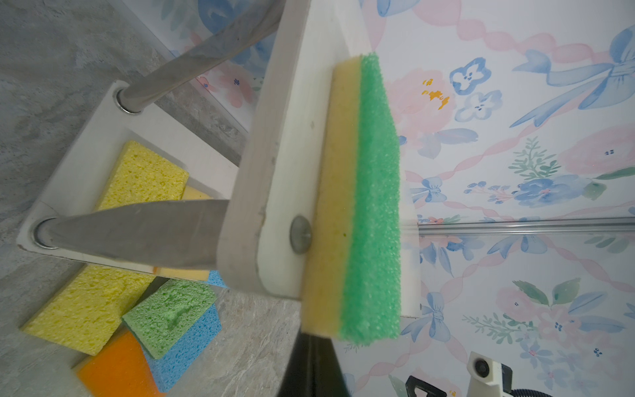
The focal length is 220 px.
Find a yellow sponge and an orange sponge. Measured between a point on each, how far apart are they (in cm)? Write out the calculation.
Yellow sponge: pixel (78, 320), depth: about 26.1 cm
Orange sponge: pixel (115, 374), depth: about 28.5 cm
Offset across the image: about 8.0 cm
Depth offset = 28.5 - 26.1 = 2.4 cm
Total distance = sqrt(offset across the image^2 + depth offset^2) = sqrt(8.0^2 + 2.4^2) = 8.4 cm
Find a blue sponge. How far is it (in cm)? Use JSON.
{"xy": [168, 368], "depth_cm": 32.3}
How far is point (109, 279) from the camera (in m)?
0.288
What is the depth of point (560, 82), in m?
0.364
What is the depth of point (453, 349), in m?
0.697
